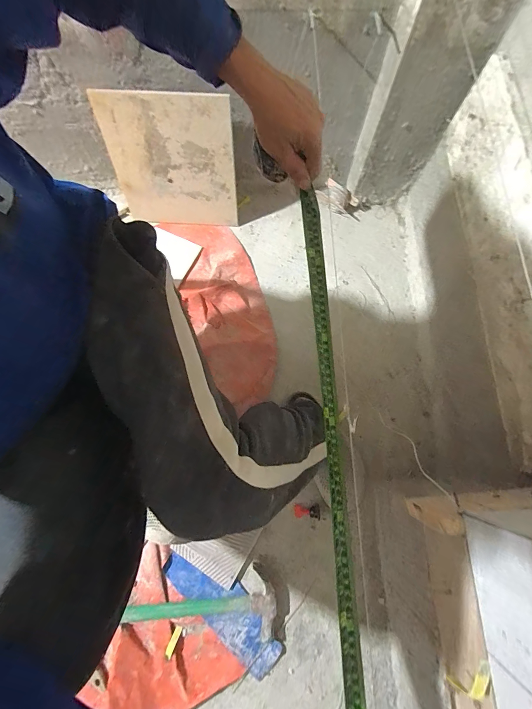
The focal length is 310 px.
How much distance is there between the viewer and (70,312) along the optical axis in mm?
366

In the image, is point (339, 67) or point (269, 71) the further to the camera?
point (339, 67)

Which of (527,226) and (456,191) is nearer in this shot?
(527,226)

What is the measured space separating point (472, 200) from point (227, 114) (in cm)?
53.4

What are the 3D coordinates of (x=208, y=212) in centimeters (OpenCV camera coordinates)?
(-15.8, -39.2, 86.9)

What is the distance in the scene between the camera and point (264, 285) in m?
0.86

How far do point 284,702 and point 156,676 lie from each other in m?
0.25

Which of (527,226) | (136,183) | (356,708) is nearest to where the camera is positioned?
(356,708)

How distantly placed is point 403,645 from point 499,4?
1.09 m

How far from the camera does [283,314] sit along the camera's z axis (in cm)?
84.4

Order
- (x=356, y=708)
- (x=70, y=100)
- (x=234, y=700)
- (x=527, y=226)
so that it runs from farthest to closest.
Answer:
(x=70, y=100), (x=234, y=700), (x=527, y=226), (x=356, y=708)

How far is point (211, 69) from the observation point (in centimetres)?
34.5

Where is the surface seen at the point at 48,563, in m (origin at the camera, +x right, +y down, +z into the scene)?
(-0.231, 0.222, 0.335)

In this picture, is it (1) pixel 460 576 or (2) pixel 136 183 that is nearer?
(1) pixel 460 576

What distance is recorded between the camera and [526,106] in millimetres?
492

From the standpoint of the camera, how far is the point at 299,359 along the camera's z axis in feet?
2.68

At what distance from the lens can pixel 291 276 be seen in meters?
0.87

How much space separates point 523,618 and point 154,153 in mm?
994

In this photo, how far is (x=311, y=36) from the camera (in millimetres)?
581

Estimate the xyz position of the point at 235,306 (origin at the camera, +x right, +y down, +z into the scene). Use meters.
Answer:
(-0.079, -0.125, 0.825)

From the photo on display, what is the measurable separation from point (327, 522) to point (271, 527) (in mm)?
124

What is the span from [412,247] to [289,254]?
0.34 meters

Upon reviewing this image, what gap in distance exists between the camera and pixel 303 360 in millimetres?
814
